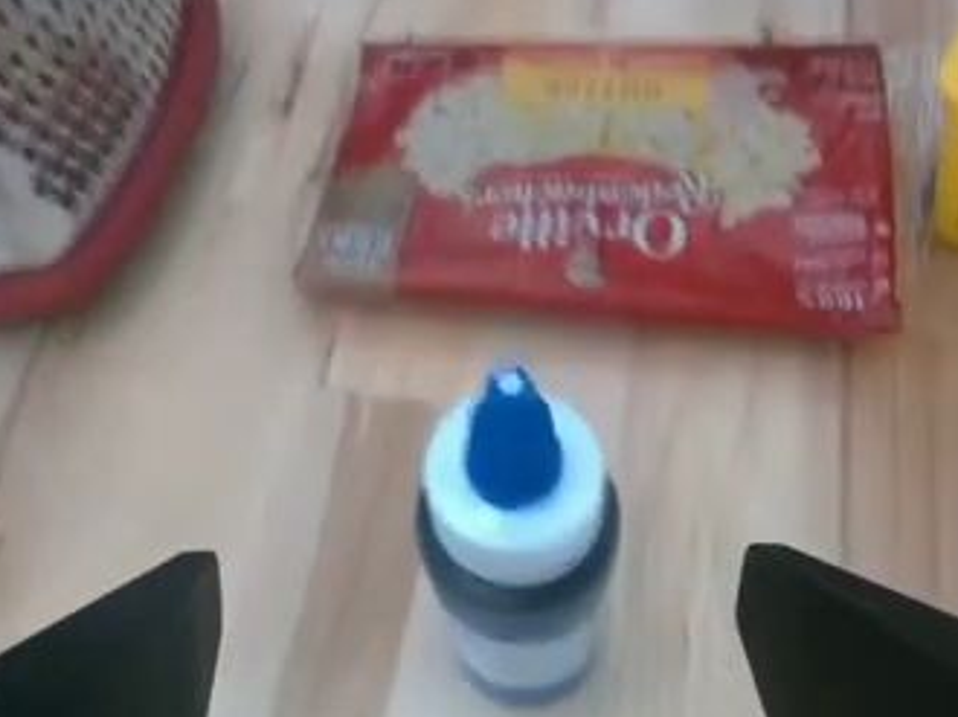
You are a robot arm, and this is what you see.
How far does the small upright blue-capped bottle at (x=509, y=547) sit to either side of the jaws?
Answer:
0.5 cm right
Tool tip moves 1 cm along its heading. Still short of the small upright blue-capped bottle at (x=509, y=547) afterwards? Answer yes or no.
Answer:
yes
